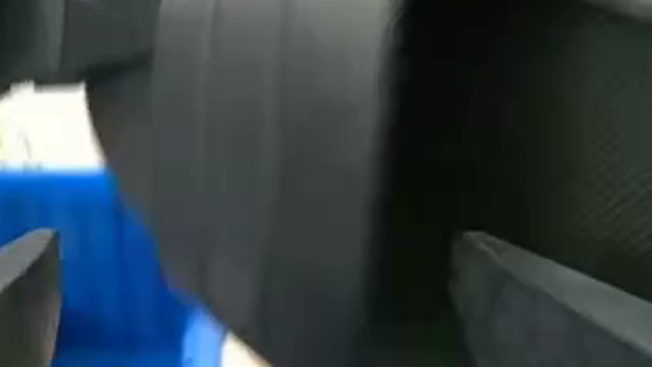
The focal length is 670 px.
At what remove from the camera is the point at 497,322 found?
0.10 m

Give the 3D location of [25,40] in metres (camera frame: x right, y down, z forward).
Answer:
(-0.093, -0.045, 0.195)

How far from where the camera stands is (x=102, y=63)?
19.2 centimetres

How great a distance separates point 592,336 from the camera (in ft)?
0.27

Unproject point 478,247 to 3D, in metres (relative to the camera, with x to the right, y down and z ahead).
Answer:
(0.022, 0.009, 0.106)

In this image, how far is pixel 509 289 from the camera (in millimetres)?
97

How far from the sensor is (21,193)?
51.7cm

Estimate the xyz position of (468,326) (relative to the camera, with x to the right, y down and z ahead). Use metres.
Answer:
(0.021, 0.022, 0.109)

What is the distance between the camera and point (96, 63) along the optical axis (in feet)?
0.63

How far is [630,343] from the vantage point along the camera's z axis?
0.08 metres

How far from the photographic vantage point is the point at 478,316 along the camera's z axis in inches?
4.15

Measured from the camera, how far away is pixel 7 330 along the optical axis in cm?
7.7
